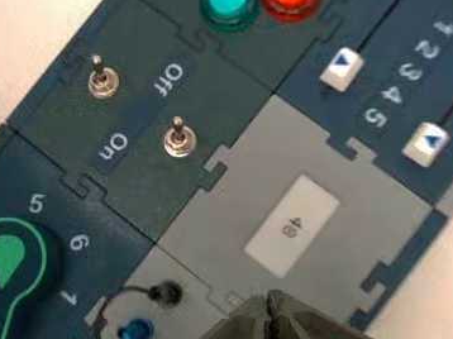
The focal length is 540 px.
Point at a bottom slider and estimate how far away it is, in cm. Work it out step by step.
Pixel: (428, 144)
Endpoints: (413, 160), (438, 127)
Apparent size = √((438 - 413)² + (160 - 127)²) = 41 px
Actual size ≈ 1.9 cm
Depth = focal length × actual size / apparent size = 540 × 1.9 / 41 = 25.0 cm
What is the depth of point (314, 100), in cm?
27.7
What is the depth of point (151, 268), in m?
0.273
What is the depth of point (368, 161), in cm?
27.0
